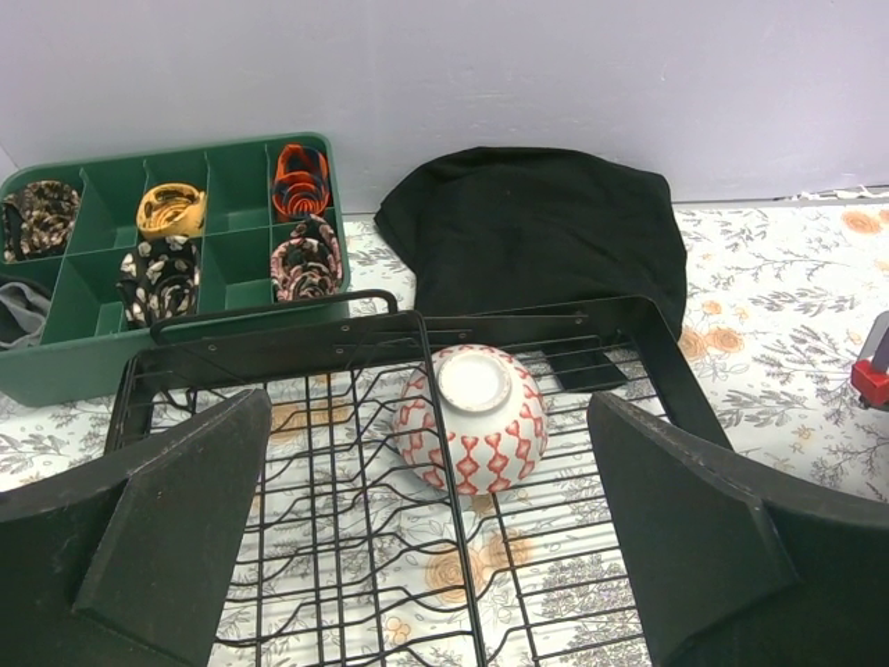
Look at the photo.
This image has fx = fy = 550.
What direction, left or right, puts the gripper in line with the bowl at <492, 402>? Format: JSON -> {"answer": "right"}
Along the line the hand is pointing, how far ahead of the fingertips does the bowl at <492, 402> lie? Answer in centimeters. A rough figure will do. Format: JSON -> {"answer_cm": 12}
